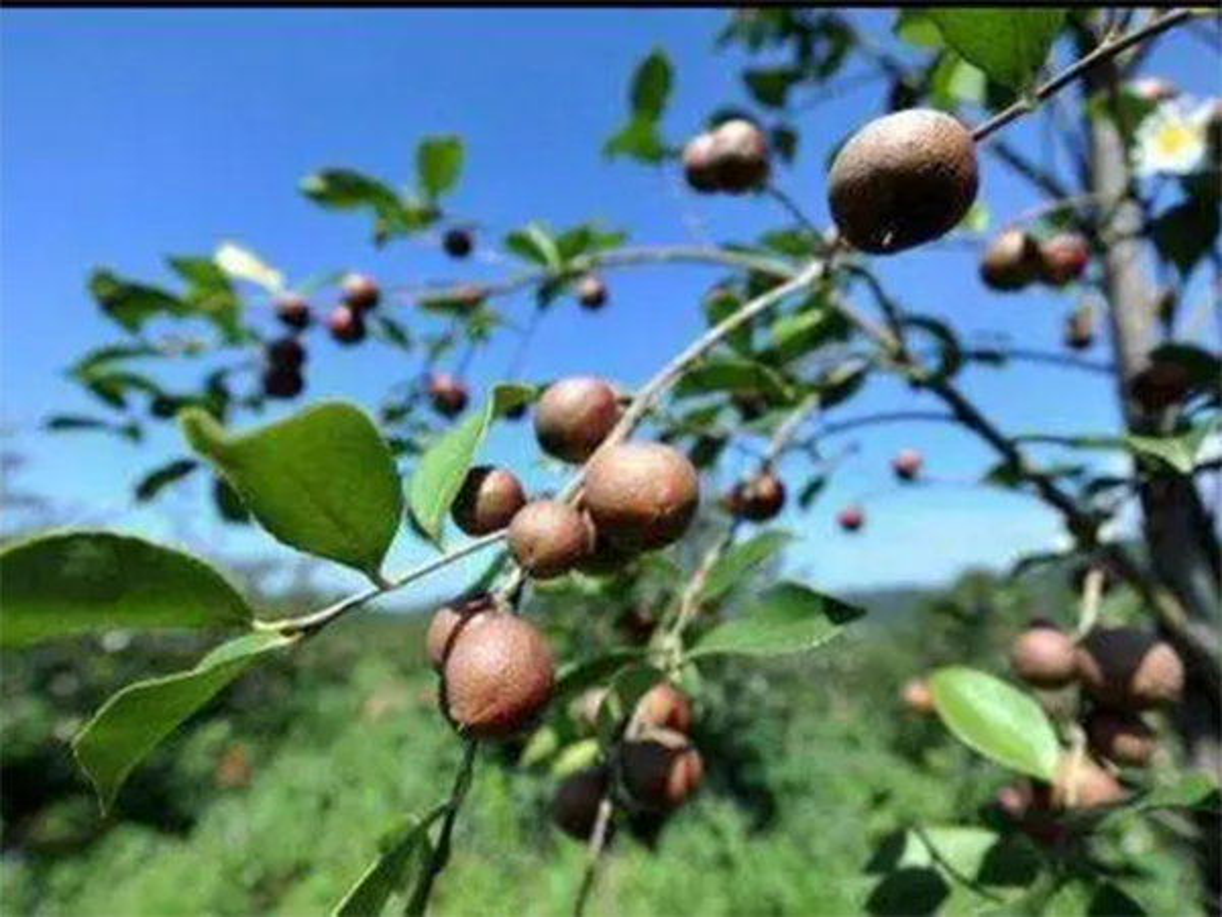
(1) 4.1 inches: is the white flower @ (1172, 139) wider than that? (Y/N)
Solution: N
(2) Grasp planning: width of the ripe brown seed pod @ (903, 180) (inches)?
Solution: 1.2
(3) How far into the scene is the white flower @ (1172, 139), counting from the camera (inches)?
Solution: 40.9
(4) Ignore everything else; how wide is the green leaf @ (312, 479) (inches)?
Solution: 1.2
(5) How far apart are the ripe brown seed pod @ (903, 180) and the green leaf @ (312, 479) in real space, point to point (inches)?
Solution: 5.3
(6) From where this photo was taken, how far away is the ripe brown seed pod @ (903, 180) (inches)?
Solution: 15.6
